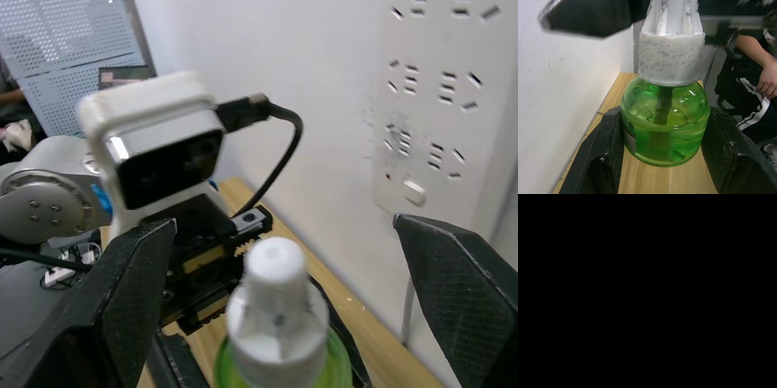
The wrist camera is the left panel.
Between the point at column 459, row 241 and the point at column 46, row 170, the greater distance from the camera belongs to the point at column 46, row 170.
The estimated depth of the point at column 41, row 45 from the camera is 1006 mm.
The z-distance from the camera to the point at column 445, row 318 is 75 mm.
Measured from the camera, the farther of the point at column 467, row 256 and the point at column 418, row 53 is the point at column 418, row 53.
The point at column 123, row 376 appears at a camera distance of 64 mm.
